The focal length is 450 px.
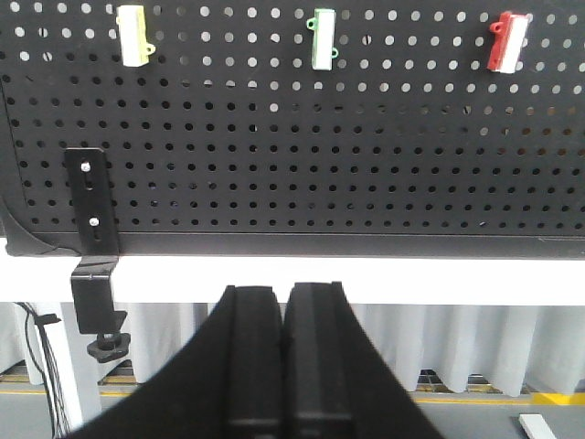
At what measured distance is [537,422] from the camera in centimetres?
125.5

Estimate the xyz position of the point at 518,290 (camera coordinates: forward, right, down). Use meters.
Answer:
(0.377, 0.196, 0.074)

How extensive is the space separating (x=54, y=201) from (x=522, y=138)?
1.221ft

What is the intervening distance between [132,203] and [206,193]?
6.1 cm

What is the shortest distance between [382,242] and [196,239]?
15.7 centimetres

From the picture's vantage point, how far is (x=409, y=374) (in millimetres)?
1331

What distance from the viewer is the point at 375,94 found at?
0.332 meters

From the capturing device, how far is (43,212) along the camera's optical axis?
367 millimetres

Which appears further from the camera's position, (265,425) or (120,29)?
(120,29)

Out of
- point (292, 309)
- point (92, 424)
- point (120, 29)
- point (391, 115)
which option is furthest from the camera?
point (391, 115)

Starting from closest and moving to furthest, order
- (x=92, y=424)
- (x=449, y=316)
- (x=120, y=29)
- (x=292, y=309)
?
(x=92, y=424)
(x=292, y=309)
(x=120, y=29)
(x=449, y=316)

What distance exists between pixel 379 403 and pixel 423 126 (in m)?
0.301

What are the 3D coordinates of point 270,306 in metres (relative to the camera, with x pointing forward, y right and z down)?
(0.101, -0.003, 0.024)

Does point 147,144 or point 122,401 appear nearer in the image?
point 122,401

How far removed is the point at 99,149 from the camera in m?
0.345

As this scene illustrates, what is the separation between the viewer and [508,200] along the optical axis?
36.8cm

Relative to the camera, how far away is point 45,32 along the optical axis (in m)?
0.314

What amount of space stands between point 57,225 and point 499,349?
1.326 meters

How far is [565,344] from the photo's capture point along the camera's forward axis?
1.318m

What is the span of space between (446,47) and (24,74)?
0.301 m

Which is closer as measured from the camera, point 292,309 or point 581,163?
point 292,309

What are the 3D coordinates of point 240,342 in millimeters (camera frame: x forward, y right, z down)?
(88, -8, 28)

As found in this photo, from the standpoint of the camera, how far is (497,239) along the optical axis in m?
0.383
